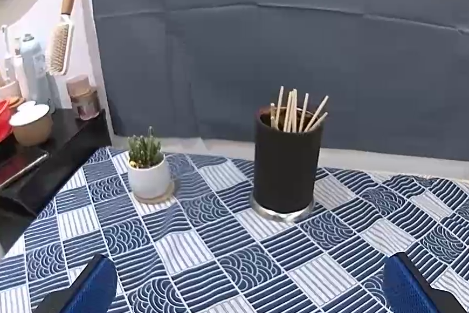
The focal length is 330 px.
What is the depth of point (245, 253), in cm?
48.8
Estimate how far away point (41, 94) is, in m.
0.736
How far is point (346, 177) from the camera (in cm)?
65.2
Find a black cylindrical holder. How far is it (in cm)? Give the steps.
Position in the image: (285, 164)
Endpoints: (254, 161), (317, 165)
Apparent size = √((317 − 254)² + (165 − 161)²) = 63 px
Actual size ≈ 9.9 cm
Depth = focal length × actual size ÷ apparent size = 330 × 9.9 ÷ 63 = 51.9 cm
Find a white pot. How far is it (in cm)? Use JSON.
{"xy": [149, 172], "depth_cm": 55.2}
